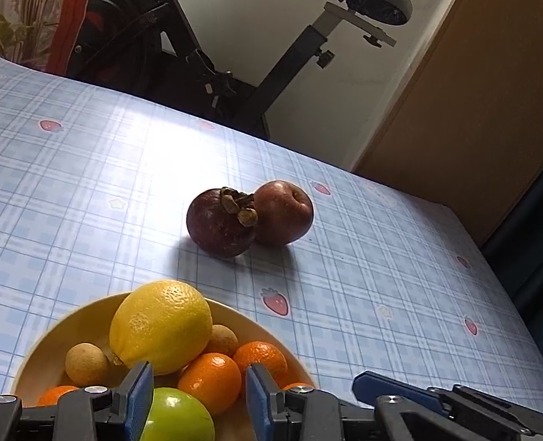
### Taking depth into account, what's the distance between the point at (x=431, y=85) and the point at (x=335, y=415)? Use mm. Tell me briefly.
About 745 mm apart.

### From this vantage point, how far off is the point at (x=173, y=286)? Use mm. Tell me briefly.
Roughly 232 mm.

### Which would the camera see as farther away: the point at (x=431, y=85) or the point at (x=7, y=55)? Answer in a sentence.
It would be the point at (x=7, y=55).

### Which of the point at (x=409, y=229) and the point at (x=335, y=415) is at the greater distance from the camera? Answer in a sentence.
The farther one is the point at (x=409, y=229).

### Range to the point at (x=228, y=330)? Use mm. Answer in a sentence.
It's about 268 mm away.

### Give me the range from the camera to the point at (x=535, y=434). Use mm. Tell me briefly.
Depth: 180 mm.

